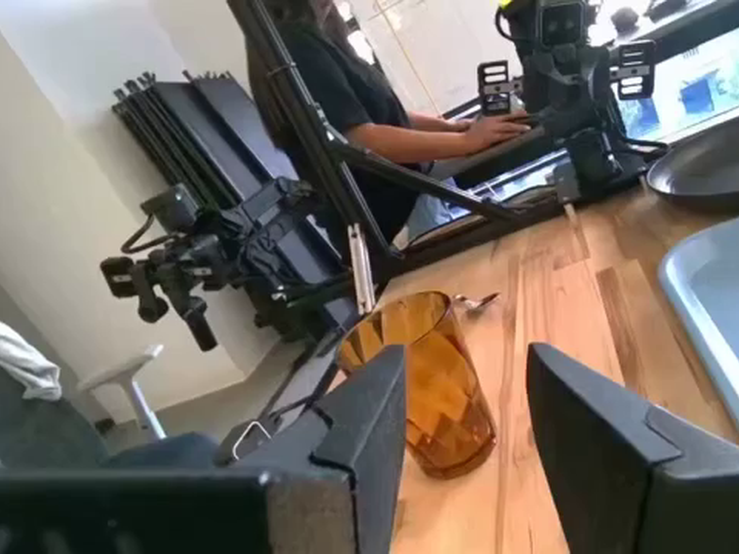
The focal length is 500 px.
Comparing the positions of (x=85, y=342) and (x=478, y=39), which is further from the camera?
(x=85, y=342)

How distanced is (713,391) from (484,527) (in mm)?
169

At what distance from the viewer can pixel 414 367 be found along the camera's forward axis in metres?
0.324

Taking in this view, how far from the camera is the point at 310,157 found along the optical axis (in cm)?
77.7

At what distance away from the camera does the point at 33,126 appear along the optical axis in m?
2.871

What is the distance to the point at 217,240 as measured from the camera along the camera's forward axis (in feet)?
2.595

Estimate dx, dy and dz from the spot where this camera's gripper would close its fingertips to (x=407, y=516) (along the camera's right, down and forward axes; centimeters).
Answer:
(0.4, 14.6, 23.6)

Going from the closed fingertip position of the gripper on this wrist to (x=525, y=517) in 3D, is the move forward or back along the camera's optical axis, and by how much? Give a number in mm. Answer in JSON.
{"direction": "forward", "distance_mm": 183}

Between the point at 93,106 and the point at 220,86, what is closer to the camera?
the point at 93,106

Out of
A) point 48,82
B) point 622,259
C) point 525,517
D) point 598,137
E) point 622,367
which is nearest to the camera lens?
point 525,517

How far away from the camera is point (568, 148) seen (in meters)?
0.683

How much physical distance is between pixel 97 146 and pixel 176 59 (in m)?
1.081

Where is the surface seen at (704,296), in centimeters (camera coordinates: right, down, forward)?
(27.0, 1.6, 37.5)

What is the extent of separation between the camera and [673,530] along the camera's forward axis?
2.05 inches

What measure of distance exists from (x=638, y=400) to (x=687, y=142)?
2.197 ft

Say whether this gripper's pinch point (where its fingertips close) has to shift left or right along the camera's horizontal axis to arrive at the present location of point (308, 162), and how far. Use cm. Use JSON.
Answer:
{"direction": "left", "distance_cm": 12.1}

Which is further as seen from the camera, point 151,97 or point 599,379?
point 151,97

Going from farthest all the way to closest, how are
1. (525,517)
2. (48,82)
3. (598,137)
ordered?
1. (48,82)
2. (598,137)
3. (525,517)

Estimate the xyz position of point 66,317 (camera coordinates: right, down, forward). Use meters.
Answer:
(-1.839, 0.251, 3.272)

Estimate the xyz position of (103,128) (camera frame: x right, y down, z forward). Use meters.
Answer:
(-1.482, -0.836, 2.985)

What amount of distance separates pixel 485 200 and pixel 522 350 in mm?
348

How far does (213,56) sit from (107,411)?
2.464 meters

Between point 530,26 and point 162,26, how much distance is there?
145.71 inches

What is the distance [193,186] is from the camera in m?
2.993

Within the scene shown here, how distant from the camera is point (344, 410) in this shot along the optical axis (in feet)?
0.242

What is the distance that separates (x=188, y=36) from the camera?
3545 mm

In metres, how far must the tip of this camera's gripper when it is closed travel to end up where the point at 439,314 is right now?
0.251
